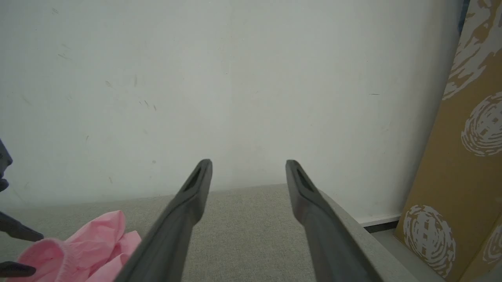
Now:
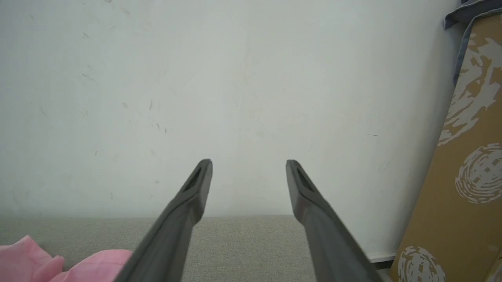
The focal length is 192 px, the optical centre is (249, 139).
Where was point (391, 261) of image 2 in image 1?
[396, 222]
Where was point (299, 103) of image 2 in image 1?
[293, 65]
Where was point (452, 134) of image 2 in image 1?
[458, 86]
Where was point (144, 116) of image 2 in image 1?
[130, 94]
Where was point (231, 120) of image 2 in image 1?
[223, 90]
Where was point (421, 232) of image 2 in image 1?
[425, 190]
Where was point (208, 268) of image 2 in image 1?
[210, 237]
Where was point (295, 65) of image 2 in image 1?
[286, 23]
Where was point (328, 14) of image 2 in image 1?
out of view
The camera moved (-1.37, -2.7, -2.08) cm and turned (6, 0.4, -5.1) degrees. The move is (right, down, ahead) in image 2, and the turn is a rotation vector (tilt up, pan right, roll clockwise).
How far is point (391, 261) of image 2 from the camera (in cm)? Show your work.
Match in image 1: (396, 222)
Lens distortion: too large to triangulate
Estimated depth ~ 77.4 cm
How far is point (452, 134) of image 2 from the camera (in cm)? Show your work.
Match in image 1: (458, 86)
Lens distortion: too large to triangulate
Estimated depth ~ 53.5 cm
